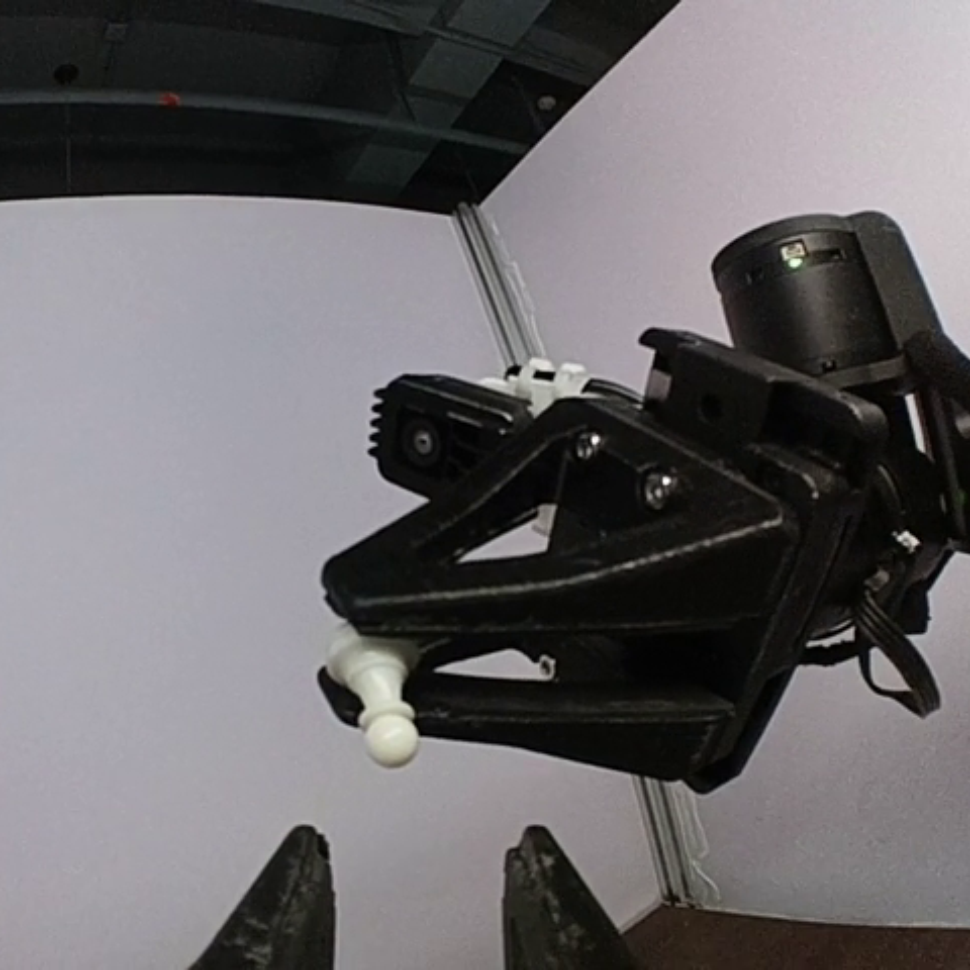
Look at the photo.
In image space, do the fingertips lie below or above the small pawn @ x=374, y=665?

below

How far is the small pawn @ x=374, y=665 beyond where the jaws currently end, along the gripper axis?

about 0.029 meters

